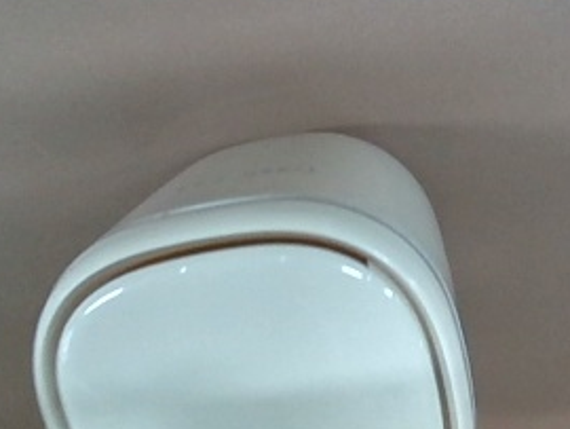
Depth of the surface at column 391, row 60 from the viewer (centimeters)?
That's 34.4 cm.
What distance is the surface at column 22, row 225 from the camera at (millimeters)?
Roughly 394 mm.
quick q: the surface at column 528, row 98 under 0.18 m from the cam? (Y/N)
N
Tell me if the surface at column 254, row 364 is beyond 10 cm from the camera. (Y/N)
Y
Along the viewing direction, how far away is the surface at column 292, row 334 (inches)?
Close to 9.5 in.
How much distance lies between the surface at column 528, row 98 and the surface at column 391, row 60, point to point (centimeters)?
That's roughly 6.0 cm.
